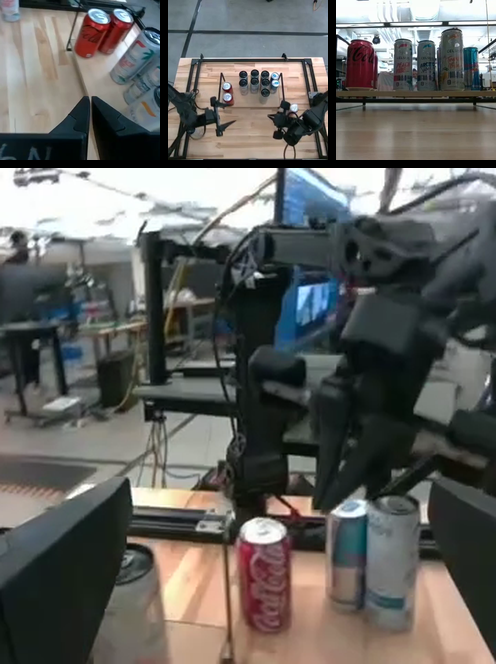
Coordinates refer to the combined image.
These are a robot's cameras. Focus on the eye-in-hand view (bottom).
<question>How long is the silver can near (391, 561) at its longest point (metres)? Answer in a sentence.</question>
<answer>The estimated length of the silver can near (391, 561) is 0.159m.</answer>
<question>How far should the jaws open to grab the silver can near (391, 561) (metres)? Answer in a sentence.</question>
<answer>The physical width of the silver can near (391, 561) comes out to 0.055m.</answer>
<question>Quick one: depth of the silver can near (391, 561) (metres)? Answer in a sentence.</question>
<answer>The silver can near (391, 561) appears at a camera distance of 0.493m.</answer>
